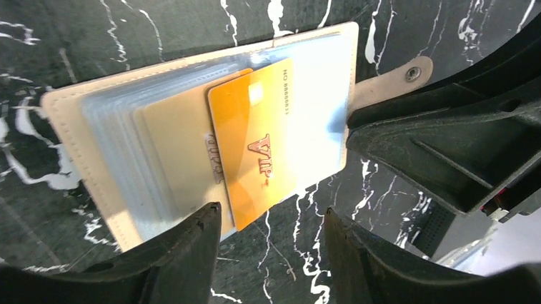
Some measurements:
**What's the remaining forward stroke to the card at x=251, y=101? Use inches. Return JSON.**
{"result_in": 1.7}

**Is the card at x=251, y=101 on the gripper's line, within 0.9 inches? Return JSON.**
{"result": false}

